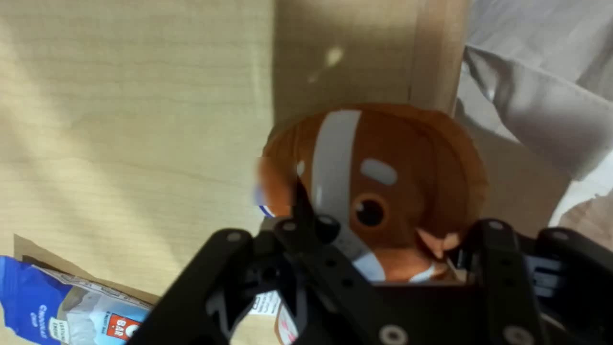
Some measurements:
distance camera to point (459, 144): 125 mm.
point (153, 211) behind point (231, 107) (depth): 30 mm.
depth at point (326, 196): 128 mm.
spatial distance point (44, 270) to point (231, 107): 167 mm.
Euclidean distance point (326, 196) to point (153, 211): 126 mm.
